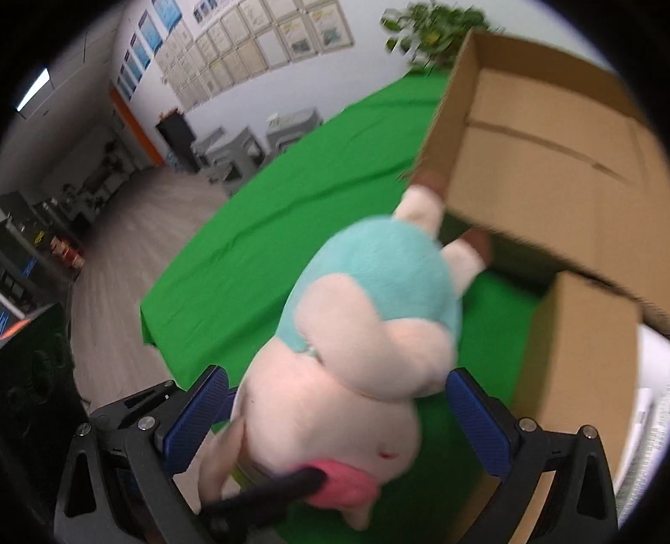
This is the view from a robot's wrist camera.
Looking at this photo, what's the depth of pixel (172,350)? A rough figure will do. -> Depth: 24 cm.
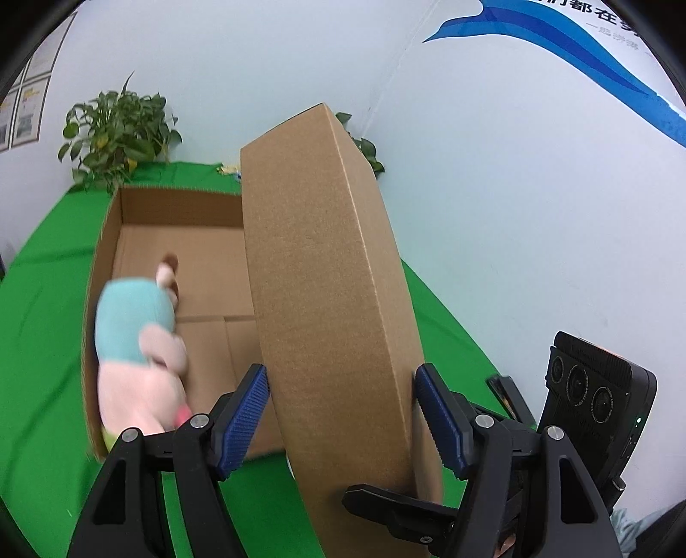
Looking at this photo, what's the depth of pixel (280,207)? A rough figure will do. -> Depth: 13 cm.
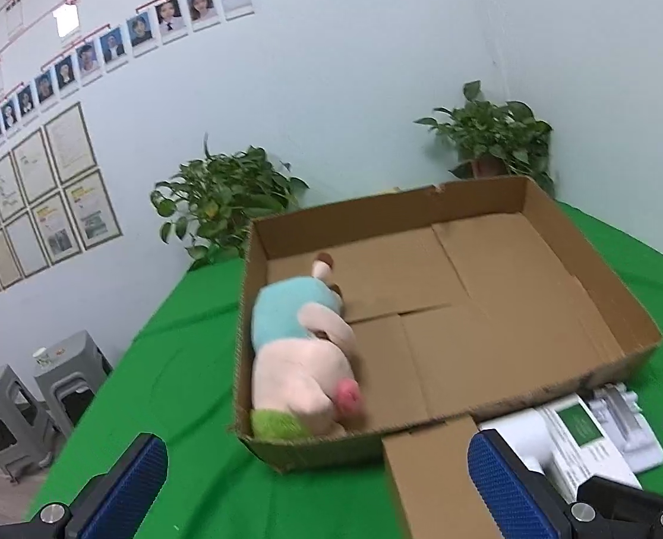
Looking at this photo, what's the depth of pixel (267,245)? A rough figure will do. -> Depth: 67 cm.
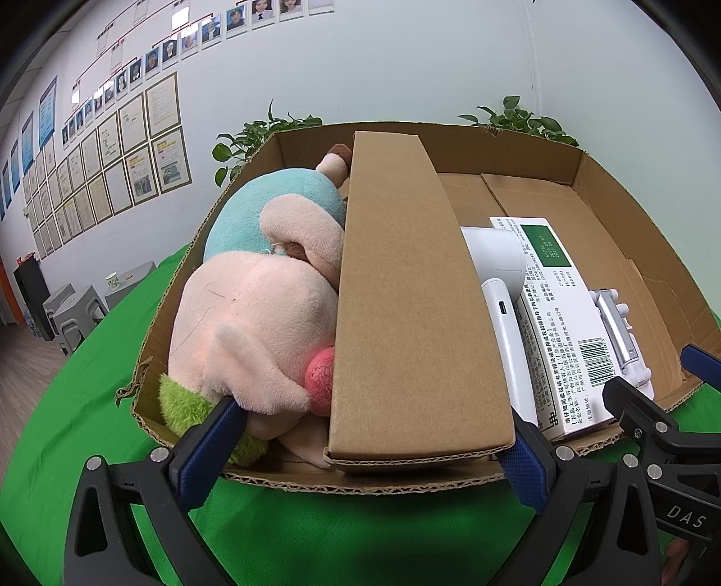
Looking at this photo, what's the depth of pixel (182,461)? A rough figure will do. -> Depth: 6 cm.
